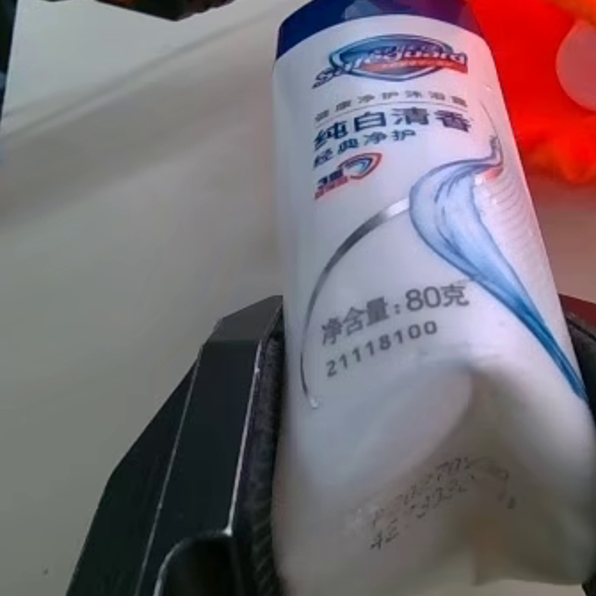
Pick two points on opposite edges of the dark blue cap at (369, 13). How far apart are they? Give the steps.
Actual span ≈ 3.0 cm
Edges: (281, 24), (465, 3)
Apparent span = sqrt((465 - 281)^2 + (24 - 3)^2) = 185 px
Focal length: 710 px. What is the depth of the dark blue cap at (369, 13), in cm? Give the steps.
Distance = focal length * actual span / apparent span = 710 * 3.0 / 185 = 11.5 cm
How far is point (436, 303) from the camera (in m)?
0.07
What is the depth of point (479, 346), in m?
0.06
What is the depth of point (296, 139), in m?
0.10
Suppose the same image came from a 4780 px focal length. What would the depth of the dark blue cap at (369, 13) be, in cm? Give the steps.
Distance = focal length * actual span / apparent span = 4780 * 3.0 / 185 = 77.5 cm
